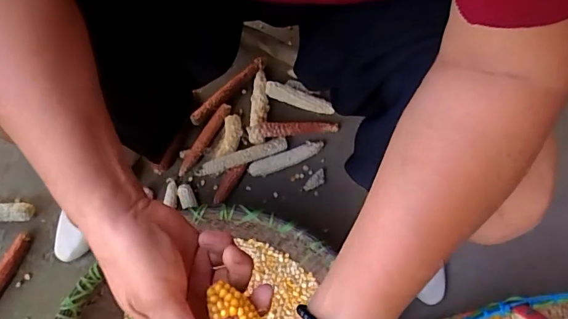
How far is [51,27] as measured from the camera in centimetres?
30.0

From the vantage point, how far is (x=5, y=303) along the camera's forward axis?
30.00 inches

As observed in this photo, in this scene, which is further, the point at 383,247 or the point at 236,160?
the point at 236,160

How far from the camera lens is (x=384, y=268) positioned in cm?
27.0

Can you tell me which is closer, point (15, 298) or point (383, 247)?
point (383, 247)

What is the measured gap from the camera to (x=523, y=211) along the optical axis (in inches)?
13.14

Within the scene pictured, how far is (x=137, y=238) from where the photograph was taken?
0.266m

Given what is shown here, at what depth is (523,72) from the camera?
10.15 inches

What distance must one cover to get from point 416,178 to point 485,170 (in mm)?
42

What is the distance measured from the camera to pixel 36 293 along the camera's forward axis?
768 mm

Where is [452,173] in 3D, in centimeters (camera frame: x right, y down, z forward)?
(10.6, 0.9, 27.2)

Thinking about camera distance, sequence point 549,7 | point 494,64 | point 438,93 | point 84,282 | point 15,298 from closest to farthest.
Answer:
1. point 549,7
2. point 494,64
3. point 438,93
4. point 84,282
5. point 15,298

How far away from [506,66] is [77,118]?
27.6 centimetres

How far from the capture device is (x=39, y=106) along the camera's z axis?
0.912 feet

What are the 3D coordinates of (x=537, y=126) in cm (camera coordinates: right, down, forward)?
(15.7, -2.0, 26.8)

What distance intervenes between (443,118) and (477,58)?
4.2 centimetres

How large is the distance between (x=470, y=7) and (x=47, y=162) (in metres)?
0.285

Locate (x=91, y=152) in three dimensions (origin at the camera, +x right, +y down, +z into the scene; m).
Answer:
(-0.128, -0.005, 0.287)

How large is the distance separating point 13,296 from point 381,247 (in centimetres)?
75.2

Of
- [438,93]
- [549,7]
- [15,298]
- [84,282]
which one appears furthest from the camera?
[15,298]

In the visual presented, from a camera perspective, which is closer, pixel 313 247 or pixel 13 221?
pixel 313 247

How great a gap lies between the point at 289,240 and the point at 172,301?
18.55 inches

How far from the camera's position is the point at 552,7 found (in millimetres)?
232
